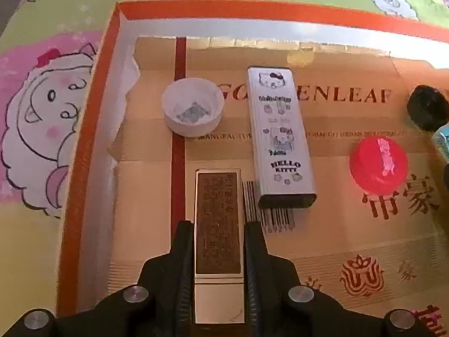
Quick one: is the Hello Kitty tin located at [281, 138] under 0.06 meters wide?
Yes

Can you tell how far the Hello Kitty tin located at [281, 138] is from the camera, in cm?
15.1 centimeters

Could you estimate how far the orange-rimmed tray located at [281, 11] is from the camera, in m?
0.187 meters

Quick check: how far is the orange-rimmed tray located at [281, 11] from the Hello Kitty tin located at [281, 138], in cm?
8.7 centimeters

